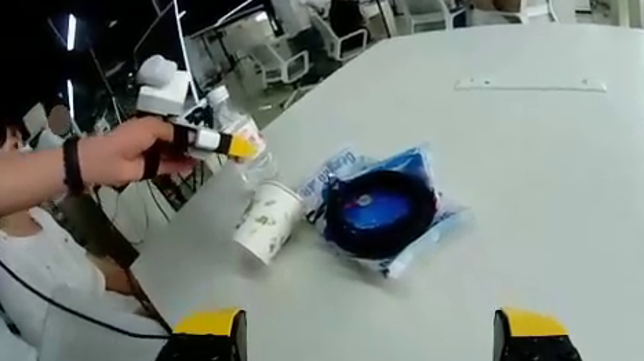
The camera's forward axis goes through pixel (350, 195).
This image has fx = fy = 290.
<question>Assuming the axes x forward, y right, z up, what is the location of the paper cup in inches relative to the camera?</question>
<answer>(11.7, -3.9, -1.6)</answer>
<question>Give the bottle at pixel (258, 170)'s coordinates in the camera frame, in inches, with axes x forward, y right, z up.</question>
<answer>(16.7, -6.2, 0.8)</answer>
